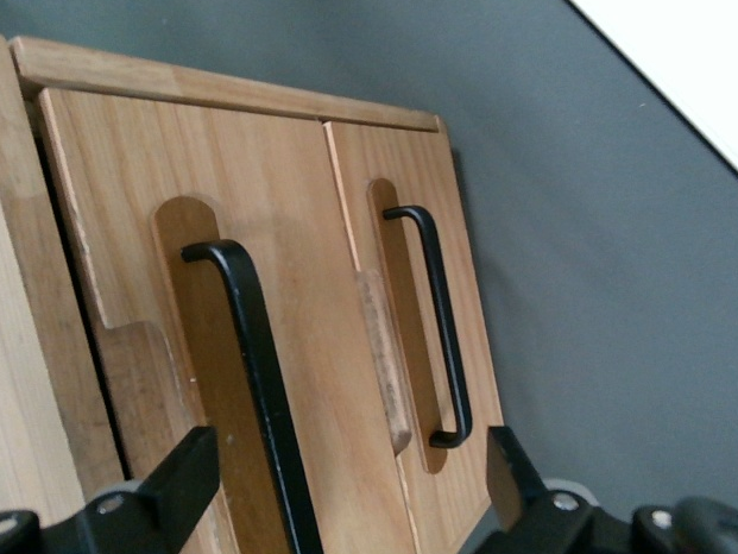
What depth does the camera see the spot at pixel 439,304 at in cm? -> 30.3
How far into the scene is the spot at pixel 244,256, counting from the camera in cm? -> 17.5
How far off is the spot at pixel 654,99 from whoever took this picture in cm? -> 31.4
